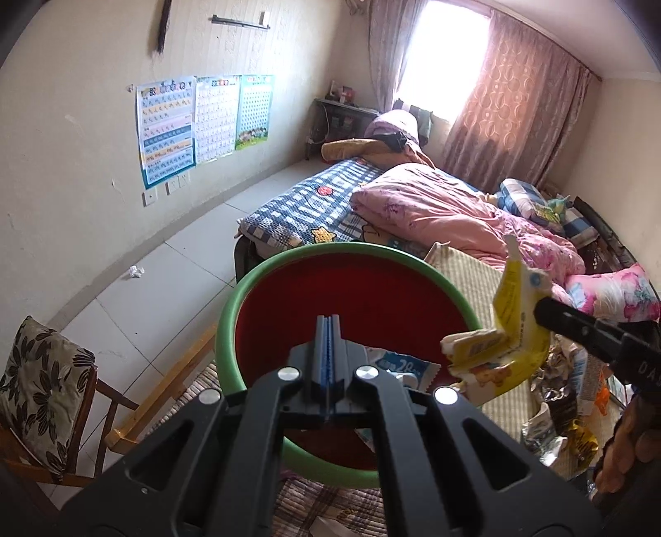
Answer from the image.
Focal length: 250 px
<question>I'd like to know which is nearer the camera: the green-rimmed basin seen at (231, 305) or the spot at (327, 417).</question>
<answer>Going with the spot at (327, 417).</answer>
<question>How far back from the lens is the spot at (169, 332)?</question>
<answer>It's about 0.97 m away.</answer>
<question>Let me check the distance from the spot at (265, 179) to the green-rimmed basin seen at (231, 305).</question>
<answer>Approximately 2.20 m.</answer>
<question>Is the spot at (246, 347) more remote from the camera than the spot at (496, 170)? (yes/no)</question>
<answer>No.</answer>
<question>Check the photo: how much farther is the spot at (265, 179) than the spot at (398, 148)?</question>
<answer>Around 0.62 m, I think.</answer>
